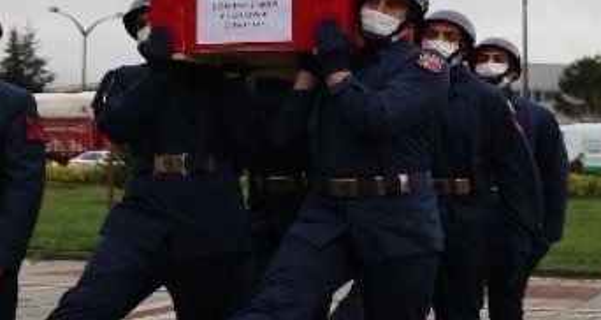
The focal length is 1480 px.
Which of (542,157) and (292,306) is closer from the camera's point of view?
(292,306)

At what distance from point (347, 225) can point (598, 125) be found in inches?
1788

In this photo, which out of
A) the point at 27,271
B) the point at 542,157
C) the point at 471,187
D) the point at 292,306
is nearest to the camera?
the point at 292,306

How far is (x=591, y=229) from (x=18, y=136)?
69.3 feet

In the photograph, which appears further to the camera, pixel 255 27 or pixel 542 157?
pixel 542 157

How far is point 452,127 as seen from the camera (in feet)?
21.6

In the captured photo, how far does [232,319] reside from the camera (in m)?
4.93

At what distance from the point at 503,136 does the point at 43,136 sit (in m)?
2.15

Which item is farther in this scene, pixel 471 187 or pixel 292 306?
pixel 471 187

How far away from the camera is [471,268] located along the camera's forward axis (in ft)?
20.9

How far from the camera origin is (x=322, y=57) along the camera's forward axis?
5.08 meters

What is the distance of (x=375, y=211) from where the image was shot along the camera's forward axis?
16.8 ft

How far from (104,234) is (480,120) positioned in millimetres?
2038

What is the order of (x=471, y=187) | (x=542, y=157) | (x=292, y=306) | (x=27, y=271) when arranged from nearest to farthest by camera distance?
(x=292, y=306), (x=471, y=187), (x=542, y=157), (x=27, y=271)

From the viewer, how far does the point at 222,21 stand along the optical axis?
5.28m

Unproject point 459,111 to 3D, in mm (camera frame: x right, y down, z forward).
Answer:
(700, -214, 6640)

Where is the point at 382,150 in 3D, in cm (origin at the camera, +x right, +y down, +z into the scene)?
(28, -3, 518)

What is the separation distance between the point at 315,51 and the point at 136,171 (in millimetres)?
846

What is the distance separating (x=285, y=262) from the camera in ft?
16.7

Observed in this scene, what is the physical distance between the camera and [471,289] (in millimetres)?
6352

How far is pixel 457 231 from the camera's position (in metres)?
6.34

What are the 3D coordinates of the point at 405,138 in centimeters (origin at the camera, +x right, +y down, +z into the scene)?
(36, -8, 524)

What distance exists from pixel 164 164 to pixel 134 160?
244 millimetres
